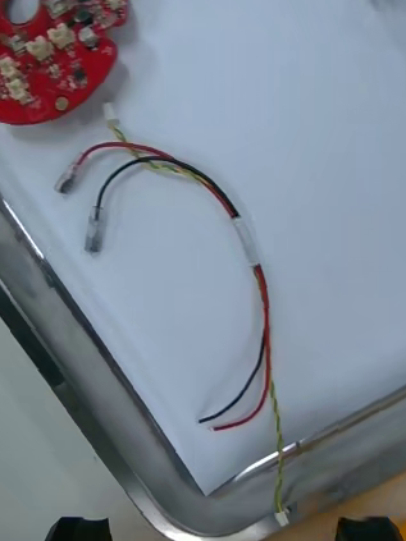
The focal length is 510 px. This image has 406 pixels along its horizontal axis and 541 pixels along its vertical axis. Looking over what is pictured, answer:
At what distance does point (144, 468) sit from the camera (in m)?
0.241

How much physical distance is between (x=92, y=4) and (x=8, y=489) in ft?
0.844

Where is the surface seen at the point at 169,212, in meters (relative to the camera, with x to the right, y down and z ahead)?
(-0.015, -0.027, 0.241)

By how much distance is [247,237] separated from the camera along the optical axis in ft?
0.774

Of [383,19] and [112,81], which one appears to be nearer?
[383,19]

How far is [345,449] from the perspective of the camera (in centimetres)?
23.1

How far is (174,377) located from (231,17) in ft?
0.556

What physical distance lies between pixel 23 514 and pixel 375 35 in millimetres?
308

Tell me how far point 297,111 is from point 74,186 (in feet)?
0.360

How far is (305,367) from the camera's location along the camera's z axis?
0.242 meters

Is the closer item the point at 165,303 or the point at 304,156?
the point at 304,156

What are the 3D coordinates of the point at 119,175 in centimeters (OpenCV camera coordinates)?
(-3.9, -4.5, 24.2)

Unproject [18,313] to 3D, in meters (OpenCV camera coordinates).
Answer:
(-0.083, 0.020, 0.231)

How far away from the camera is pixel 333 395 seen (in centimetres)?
24.2

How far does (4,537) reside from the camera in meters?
0.295

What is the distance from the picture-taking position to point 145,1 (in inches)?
8.93

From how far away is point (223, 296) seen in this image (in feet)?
0.797

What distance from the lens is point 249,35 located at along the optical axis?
0.221m

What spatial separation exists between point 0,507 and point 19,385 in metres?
0.079

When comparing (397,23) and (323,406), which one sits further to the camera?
(323,406)

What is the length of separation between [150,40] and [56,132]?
6.1 cm
